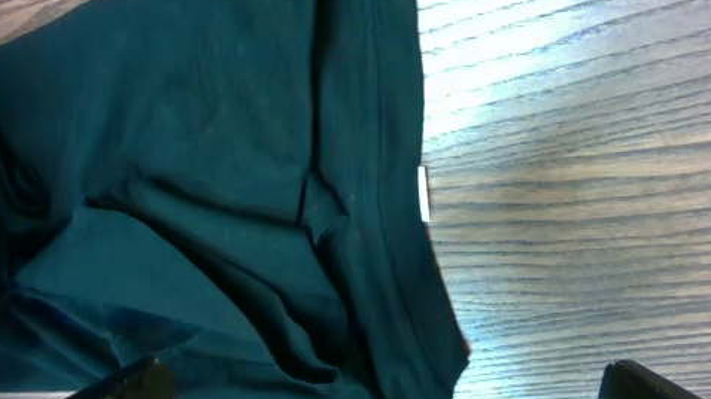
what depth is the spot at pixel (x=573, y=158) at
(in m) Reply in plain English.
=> Roughly 0.203 meters.
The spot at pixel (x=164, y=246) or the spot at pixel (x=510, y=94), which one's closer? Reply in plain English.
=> Pretty sure it's the spot at pixel (x=510, y=94).
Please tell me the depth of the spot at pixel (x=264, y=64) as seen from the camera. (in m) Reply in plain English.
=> Roughly 0.229 meters from the viewpoint.
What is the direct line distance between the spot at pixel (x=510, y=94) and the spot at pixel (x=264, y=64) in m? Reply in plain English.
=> Estimated: 0.113 meters.
